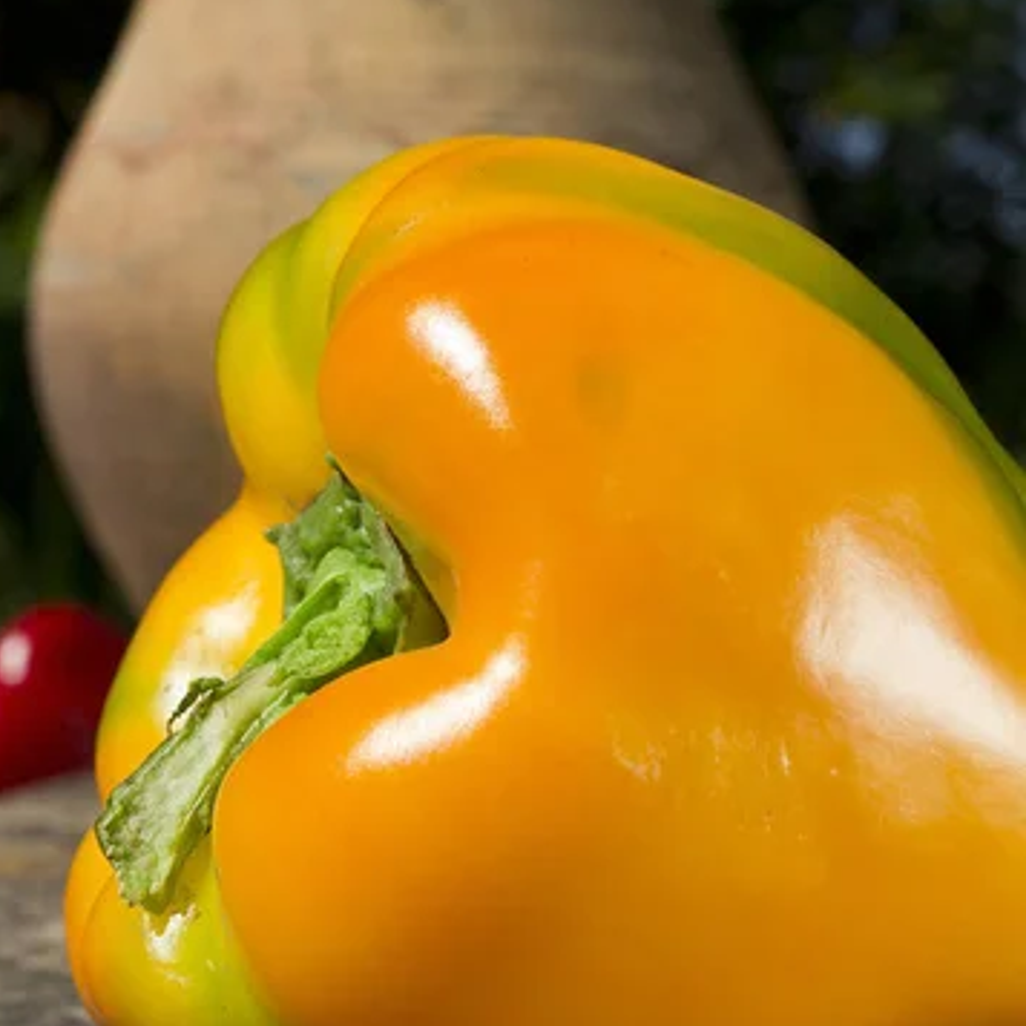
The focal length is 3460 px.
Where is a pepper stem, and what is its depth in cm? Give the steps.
Location: (268, 685)
Endpoints: (119, 880), (383, 524)
Size in pixels = √((383 − 119)² + (880 − 524)²) = 443 px
True size ≈ 3.8 cm
Depth = focal length × true size ÷ size in pixels = 3460 × 3.8 ÷ 443 = 29.7 cm
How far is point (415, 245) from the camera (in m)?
0.30
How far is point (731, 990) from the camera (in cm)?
27.7
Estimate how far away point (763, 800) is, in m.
0.28
